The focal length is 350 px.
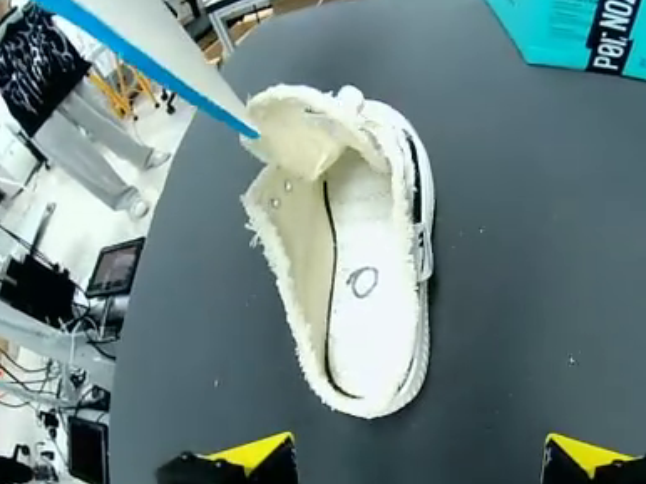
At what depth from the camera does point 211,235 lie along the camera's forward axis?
0.343 meters

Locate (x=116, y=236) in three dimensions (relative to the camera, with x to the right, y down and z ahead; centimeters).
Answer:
(-122.1, -8.6, 180.6)

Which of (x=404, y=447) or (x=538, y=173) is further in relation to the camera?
(x=538, y=173)

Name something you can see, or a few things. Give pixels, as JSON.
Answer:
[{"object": "tongue", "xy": [305, 129]}]

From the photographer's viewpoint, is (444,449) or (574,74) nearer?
(444,449)

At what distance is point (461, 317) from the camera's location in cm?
22.5

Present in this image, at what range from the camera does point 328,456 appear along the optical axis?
0.205 m

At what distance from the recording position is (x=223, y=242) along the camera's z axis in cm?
33.2

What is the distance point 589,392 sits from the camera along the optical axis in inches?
6.57

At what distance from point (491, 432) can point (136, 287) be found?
0.364 m

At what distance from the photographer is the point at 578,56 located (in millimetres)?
321

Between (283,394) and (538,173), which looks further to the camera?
(538,173)

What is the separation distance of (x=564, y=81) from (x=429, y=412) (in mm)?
412

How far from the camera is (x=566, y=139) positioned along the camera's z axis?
0.921 ft

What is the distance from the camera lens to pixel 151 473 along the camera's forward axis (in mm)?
239

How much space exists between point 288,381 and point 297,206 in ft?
0.401

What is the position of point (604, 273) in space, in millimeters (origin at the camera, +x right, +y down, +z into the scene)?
(211, 16, 204)

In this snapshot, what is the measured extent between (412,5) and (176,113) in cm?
223.0
